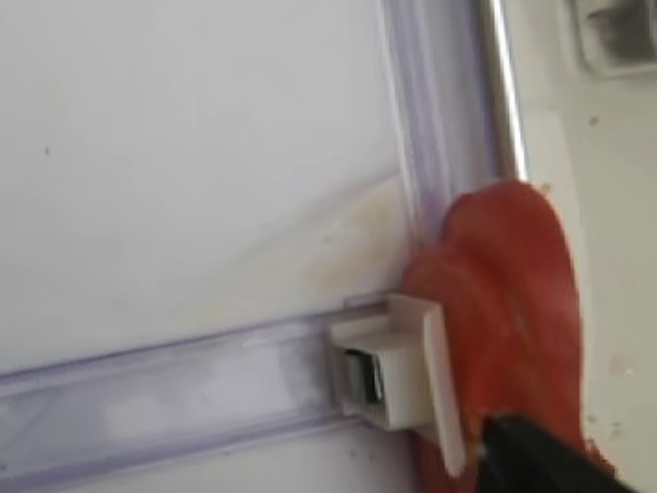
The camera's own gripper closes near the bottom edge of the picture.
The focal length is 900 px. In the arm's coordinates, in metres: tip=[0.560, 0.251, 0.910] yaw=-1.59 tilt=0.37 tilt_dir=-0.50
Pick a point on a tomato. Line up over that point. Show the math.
Tomato: pixel (502, 355)
Where the gripper would land: (142, 349)
Offset right in the picture ≈ 0.077 m
Offset up in the picture ≈ 0.004 m
Picture right, in the arm's axes = (cos(yaw), sin(yaw)) = (cos(-1.59), sin(-1.59)) = (-0.019, -1.000)
Picture up, in the arm's axes = (-sin(yaw), cos(yaw)) = (1.000, -0.019)
Move = offset right × picture right + offset up × picture up = 0.077 × (-0.019, -1.000) + 0.004 × (1.000, -0.019) = (0.003, -0.077) m
New position = tip + move = (0.560, 0.251) + (0.003, -0.077) = (0.563, 0.174) m
Length of the move = √(0.003² + (-0.077)²) = 0.077 m
Lined up already (within 0.02 m)? 0.077 ≥ 0.02, so no
